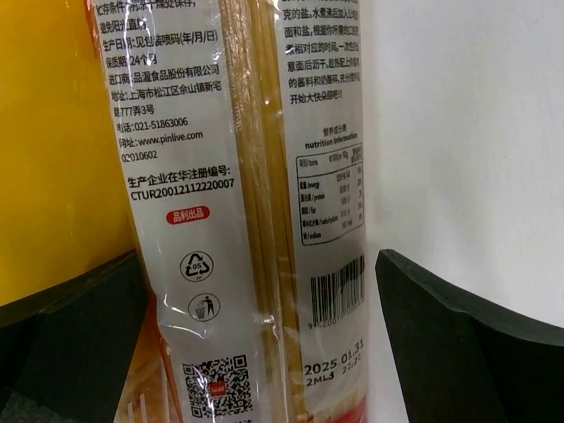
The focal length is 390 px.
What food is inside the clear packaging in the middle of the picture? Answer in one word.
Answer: Pasta
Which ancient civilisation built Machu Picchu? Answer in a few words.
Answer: The Inca civilisation
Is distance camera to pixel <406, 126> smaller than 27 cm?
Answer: yes
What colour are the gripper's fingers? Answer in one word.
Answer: Black
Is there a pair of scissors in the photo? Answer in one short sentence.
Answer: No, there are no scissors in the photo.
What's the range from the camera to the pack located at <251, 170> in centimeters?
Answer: ~12.0 cm
